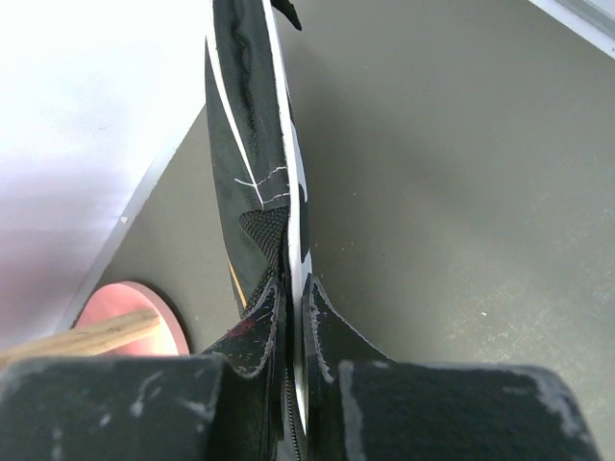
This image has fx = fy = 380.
camera depth of the spot at 337,279 (millimeters)	331
the spot at 369,423 vs the spot at 429,246 nearer	spot at 369,423
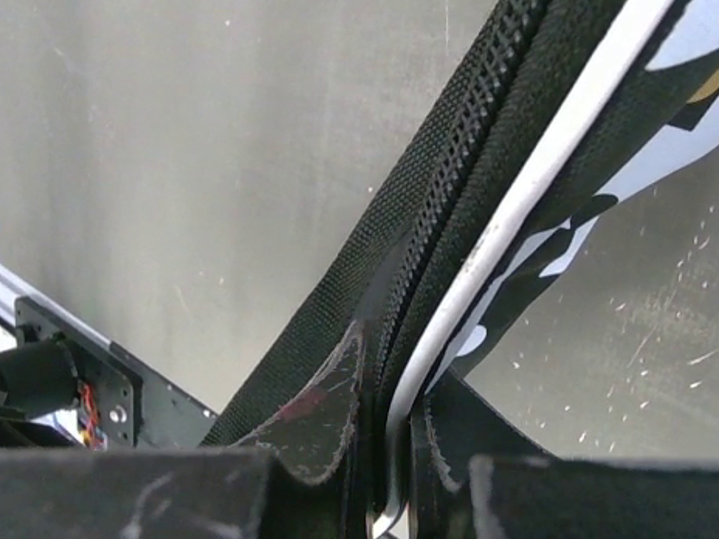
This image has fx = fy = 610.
camera depth of the spot at 650,414 (millimeters)	237
the spot at 368,178 vs the spot at 485,205 nearer	spot at 485,205
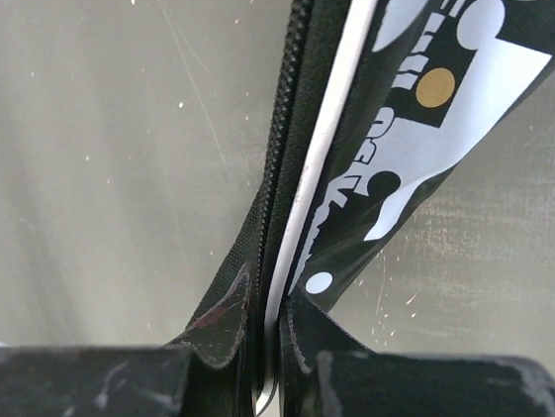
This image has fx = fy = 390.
camera depth of the spot at 206,210 (millimeters)	325
the spot at 341,381 vs the spot at 146,305 nearer	spot at 341,381
